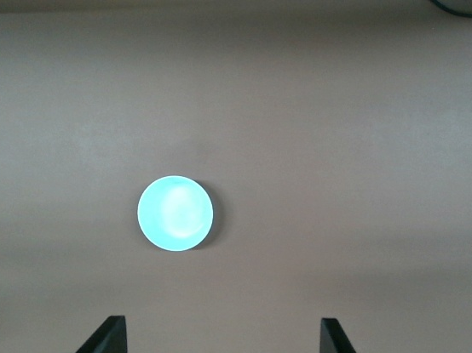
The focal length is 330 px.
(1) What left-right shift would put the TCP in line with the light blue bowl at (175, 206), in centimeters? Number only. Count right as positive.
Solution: -10.8
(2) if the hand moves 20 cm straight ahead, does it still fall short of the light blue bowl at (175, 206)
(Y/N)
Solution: Y
